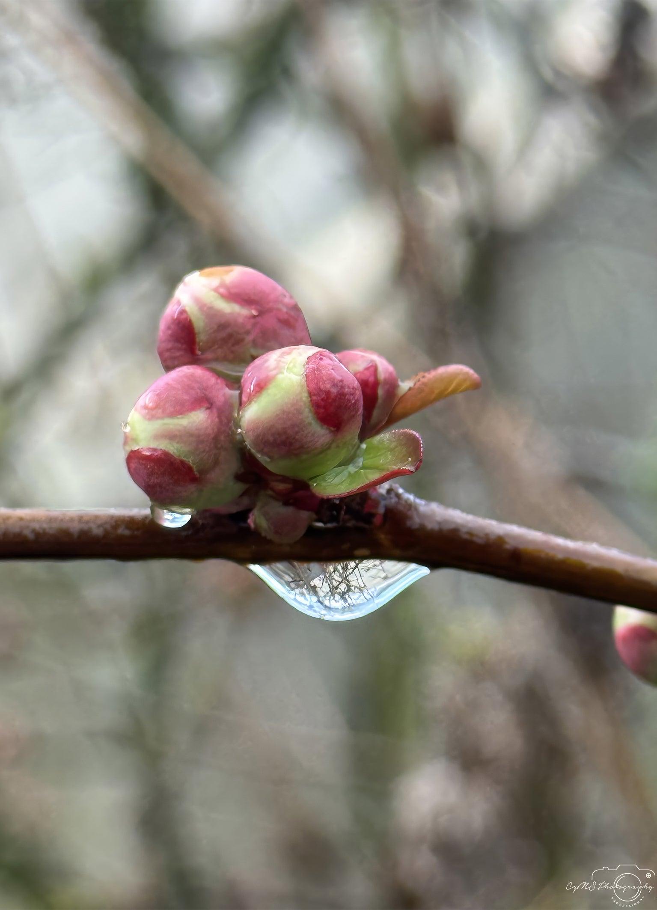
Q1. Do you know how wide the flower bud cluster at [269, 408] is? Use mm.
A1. 14 millimetres

